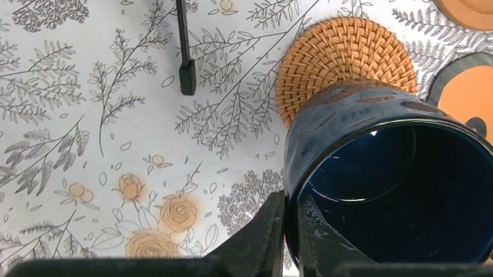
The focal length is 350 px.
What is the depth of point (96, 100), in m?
0.238
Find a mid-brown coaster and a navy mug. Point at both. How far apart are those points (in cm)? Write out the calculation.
Mid-brown coaster: at (346, 50), depth ≈ 23.9 cm
Navy mug: at (399, 173), depth ≈ 20.2 cm
Gap in the image plane ≈ 8.6 cm
Depth gap = 23.9 - 20.2 = 3.7 cm
Straight-line distance = sqrt(gap in the image plane^2 + depth gap^2) = sqrt(8.6^2 + 3.7^2) = 9.4 cm
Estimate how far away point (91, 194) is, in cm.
25.6
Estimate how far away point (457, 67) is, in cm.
24.9
